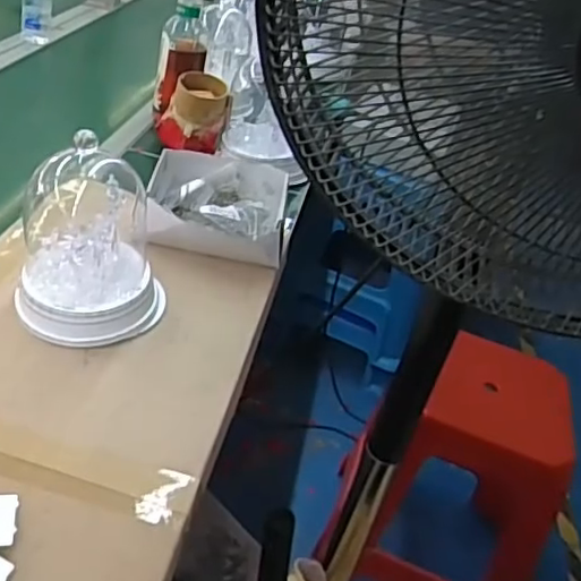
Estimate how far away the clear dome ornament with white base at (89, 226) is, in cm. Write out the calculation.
Edge pixels: (84, 128), (84, 348)
Physical size ≈ 23.4 cm
Size in the image = 348 − 128 = 220 px
Focal length ≈ 700 px
Distance = focal length × physical size / size in the image = 700 × 23.4 / 220 = 74.5 cm
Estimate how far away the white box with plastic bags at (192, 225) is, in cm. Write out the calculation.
Edge pixels: (146, 192), (283, 220)
Physical size ≈ 19.5 cm
Size in the image = √((283 − 146)² + (220 − 192)²) = 140 px
Distance = focal length × physical size / size in the image = 700 × 19.5 / 140 = 97.5 cm
